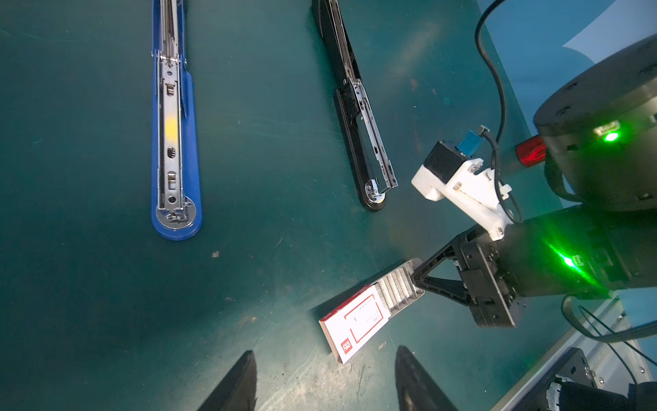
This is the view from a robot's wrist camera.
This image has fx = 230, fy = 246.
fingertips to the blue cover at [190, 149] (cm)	19.0
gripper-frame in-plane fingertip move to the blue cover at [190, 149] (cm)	11.3 left / 5.1 up
